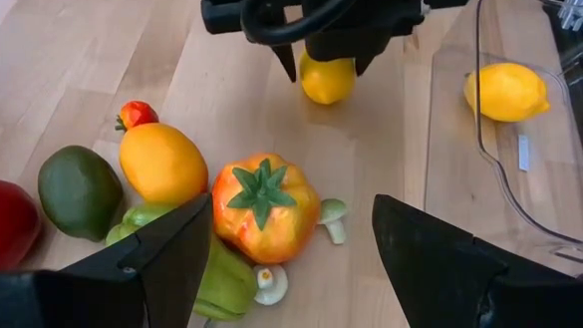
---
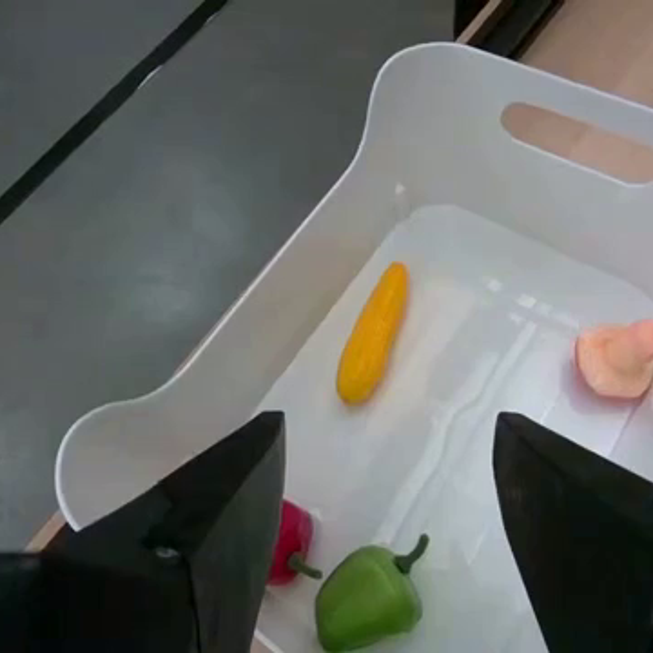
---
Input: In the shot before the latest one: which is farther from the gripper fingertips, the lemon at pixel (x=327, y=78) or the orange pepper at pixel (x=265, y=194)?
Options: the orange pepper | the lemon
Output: the lemon
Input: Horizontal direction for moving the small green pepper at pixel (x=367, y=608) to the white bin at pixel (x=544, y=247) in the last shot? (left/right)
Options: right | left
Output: right
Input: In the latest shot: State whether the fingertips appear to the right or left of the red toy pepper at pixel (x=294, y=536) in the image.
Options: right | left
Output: right
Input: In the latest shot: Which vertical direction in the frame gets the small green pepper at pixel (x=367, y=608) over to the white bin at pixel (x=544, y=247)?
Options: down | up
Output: up
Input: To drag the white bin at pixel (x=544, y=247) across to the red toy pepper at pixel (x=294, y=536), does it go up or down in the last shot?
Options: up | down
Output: down
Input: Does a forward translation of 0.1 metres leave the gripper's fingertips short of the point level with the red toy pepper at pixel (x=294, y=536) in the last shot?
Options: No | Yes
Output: No
